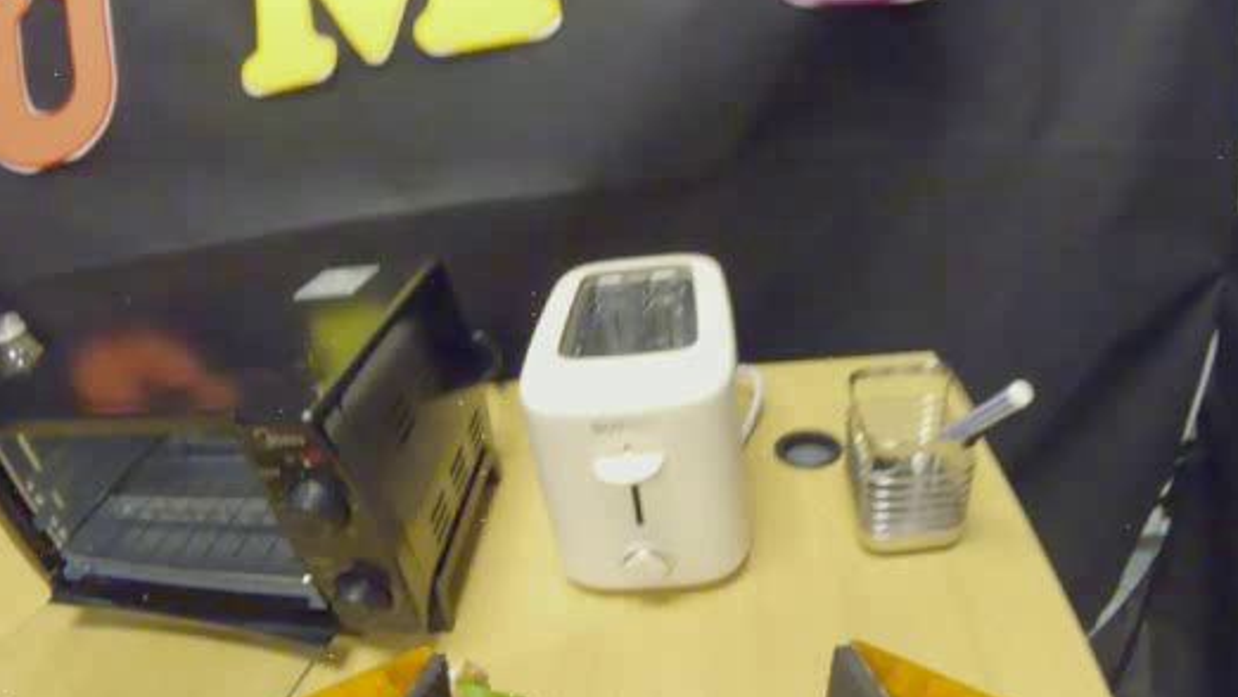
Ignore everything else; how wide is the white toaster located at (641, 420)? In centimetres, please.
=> 13.4 centimetres
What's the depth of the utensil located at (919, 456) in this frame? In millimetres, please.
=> 476 millimetres
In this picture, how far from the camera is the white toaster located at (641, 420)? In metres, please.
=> 0.426 metres
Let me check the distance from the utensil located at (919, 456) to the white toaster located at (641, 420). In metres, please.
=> 0.197 metres
